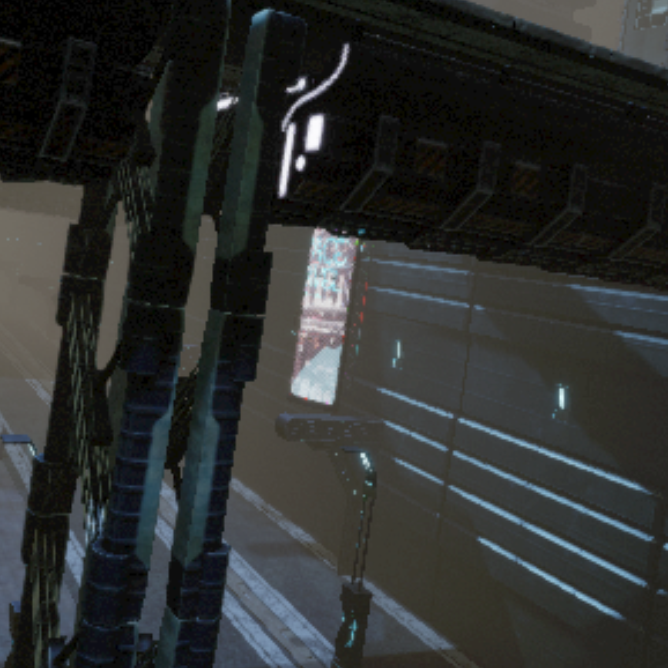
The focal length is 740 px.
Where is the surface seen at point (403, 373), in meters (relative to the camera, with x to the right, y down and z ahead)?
(1.93, 1.06, 24.72)

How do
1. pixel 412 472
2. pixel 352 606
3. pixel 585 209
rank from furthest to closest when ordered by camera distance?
pixel 412 472 > pixel 352 606 > pixel 585 209

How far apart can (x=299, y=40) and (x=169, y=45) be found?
52.6 inches

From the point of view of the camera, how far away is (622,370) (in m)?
18.8

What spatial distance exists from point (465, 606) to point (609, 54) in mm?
17692

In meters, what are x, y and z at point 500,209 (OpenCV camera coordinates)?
(1.79, -1.47, 8.83)

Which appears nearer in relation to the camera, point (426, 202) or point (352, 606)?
point (426, 202)

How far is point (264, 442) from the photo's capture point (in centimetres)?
3120

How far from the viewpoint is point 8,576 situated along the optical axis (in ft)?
64.7

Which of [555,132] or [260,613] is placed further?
[260,613]

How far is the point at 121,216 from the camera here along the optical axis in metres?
41.1

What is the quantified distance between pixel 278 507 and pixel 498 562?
11.1 metres

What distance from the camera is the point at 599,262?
33.4 feet

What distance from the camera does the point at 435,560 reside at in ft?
76.2

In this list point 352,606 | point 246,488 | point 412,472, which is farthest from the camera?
point 246,488

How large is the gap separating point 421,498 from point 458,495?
1.47 metres

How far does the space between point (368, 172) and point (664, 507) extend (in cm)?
1334

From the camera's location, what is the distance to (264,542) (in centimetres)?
2643

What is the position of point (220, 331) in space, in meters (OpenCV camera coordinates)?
(-1.13, -0.05, 7.18)

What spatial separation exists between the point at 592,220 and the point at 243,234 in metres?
4.65

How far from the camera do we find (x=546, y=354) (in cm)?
2048

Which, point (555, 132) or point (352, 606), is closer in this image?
point (555, 132)

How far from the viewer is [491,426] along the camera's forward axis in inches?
869
